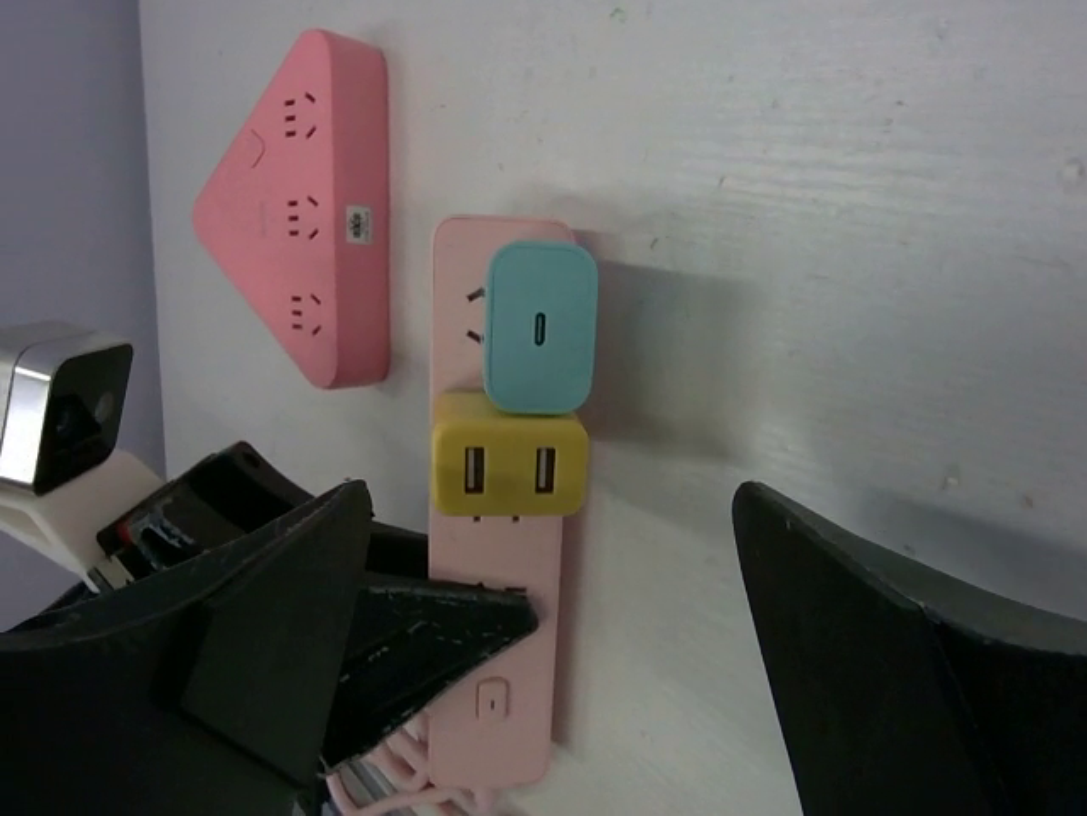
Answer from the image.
[request] If I tell you to grab whichever is farther left in the image, which do you take, the teal plug at <540, 328> or the pink triangular socket block at <306, 204>?
(A) the teal plug (B) the pink triangular socket block
[reply] B
[request] To give the teal plug at <540, 328> more sideways clearance from the pink triangular socket block at <306, 204>, which way should the teal plug at <540, 328> be slid in the image, right or left?
(A) left (B) right
[reply] B
[request] If both were equally far from the lens, would the yellow plug at <510, 454> block less of the view behind it than the pink triangular socket block at <306, 204>?
(A) yes (B) no
[reply] A
[request] If a label said the yellow plug at <510, 454> is longer than the pink triangular socket block at <306, 204>, would the label be inaccurate?
(A) no (B) yes
[reply] B
[request] Would `dist(the teal plug at <540, 328>) < dist(the pink triangular socket block at <306, 204>)` evaluate to true, with dist measured from the camera?
(A) yes (B) no
[reply] A
[request] Is the sign of range_to(the pink triangular socket block at <306, 204>) minus range_to(the teal plug at <540, 328>) positive or negative?
(A) positive (B) negative
[reply] A
